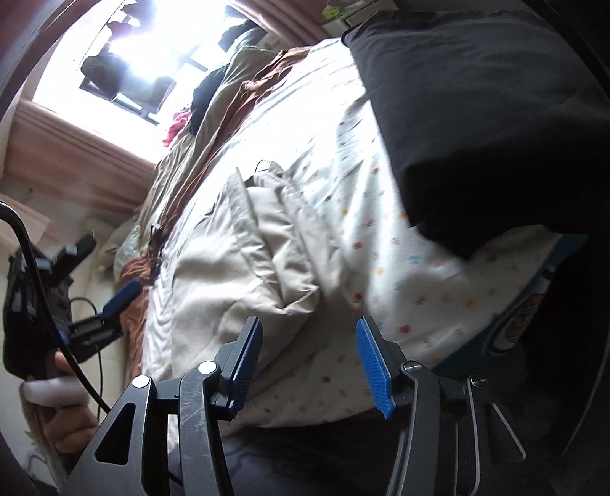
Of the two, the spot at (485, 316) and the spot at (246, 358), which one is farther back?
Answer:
Probably the spot at (485, 316).
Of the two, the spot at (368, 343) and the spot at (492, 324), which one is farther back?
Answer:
Probably the spot at (492, 324).
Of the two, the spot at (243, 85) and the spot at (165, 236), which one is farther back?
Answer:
Probably the spot at (165, 236).
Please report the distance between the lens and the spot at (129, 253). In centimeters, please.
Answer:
Maybe 107.1 cm.
